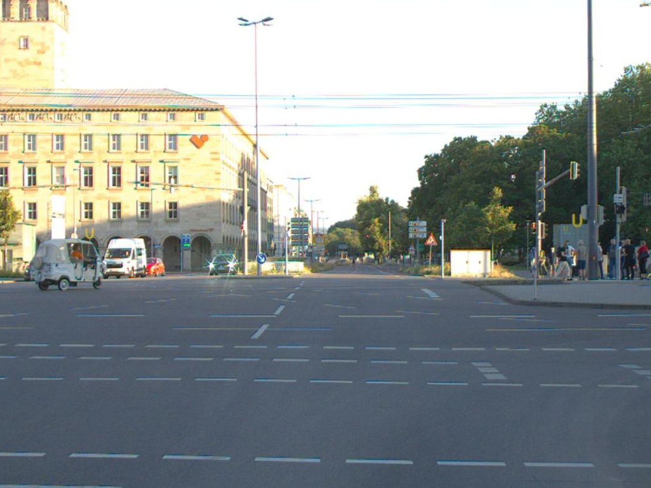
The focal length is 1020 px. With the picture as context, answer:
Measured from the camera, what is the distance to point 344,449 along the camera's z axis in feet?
26.7

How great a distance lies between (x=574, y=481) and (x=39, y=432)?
4491 millimetres

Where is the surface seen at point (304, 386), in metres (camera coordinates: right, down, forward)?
(-0.24, 1.57, 11.78)

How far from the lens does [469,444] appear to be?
8.41 m

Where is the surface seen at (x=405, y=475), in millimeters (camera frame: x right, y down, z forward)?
(570, 1565, 7181)

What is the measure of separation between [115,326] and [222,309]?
5.34 m

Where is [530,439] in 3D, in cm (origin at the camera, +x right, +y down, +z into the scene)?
(177, 162, 873)

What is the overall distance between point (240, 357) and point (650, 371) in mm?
5778

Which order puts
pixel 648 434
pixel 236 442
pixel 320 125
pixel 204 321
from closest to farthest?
pixel 236 442
pixel 648 434
pixel 204 321
pixel 320 125

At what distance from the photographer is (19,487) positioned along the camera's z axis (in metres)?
6.75

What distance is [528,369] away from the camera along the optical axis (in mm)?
13409

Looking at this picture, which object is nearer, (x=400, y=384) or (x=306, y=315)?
(x=400, y=384)

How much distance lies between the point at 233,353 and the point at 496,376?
4.36 meters

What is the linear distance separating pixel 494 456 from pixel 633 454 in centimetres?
113

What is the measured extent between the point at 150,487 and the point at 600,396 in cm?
617

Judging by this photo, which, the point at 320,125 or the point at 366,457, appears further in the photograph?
the point at 320,125

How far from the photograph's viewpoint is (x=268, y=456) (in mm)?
7874

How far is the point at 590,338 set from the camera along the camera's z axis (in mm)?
17525

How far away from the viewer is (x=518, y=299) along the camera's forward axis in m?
26.4

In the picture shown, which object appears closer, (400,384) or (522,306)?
(400,384)

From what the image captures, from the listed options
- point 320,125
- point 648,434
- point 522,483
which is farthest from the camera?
point 320,125

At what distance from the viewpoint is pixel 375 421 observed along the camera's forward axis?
9523 mm

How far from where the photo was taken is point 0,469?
7.33m
